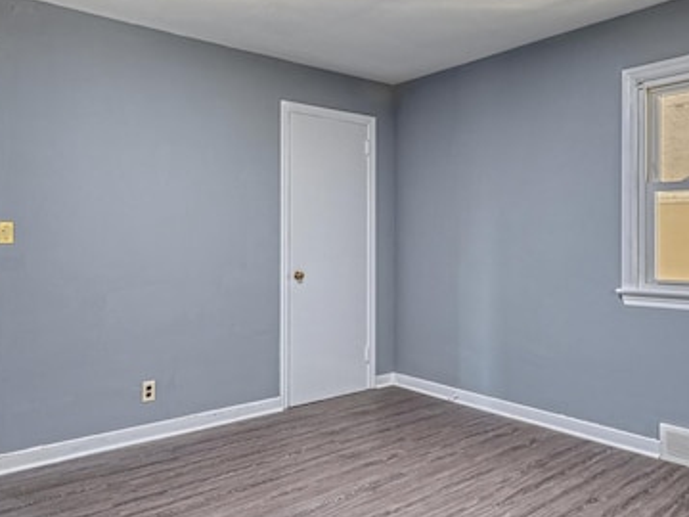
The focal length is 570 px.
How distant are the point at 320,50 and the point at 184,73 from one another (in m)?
0.93

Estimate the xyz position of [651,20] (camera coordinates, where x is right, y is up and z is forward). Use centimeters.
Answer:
(173, 134, 312)

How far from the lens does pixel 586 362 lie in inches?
138

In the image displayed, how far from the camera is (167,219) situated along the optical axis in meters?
3.69

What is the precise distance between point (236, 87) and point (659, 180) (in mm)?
2752

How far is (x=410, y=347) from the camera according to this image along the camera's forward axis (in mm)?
4800

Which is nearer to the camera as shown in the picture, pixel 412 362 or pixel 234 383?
pixel 234 383

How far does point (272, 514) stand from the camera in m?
2.66

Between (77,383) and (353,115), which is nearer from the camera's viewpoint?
(77,383)

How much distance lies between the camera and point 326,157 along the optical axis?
445cm

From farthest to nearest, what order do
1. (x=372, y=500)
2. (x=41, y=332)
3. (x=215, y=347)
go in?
(x=215, y=347), (x=41, y=332), (x=372, y=500)

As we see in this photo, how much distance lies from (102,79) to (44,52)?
1.03ft

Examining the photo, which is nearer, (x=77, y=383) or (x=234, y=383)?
(x=77, y=383)

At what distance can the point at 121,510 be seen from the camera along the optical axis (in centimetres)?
272

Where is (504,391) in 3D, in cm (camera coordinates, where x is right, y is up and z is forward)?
(113, -93, 402)

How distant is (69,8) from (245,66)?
113 cm

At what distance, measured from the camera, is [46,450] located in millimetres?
3279

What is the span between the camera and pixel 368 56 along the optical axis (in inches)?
160

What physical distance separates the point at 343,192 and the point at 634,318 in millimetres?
2305

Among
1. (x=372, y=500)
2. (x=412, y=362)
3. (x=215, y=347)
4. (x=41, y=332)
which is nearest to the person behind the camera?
(x=372, y=500)

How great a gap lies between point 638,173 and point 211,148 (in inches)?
105

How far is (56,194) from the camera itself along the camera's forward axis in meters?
3.29

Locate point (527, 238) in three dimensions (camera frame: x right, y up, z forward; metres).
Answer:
(1.24, 0.14, 3.84)
